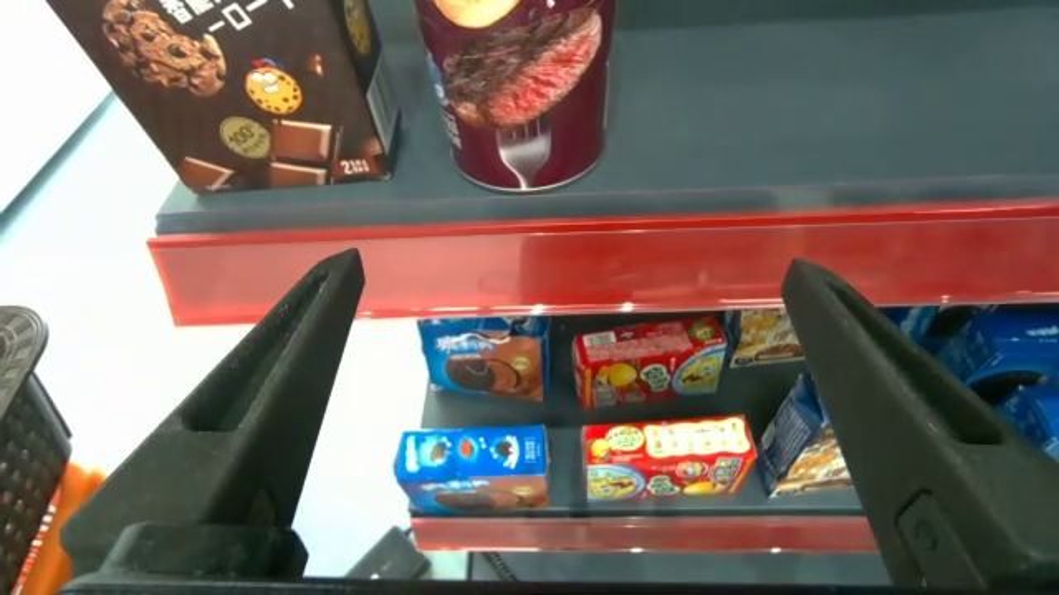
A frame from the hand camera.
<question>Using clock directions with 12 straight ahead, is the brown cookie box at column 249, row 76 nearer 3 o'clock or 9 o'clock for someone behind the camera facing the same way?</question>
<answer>9 o'clock</answer>
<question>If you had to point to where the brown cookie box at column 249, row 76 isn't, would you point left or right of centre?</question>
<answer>right</answer>
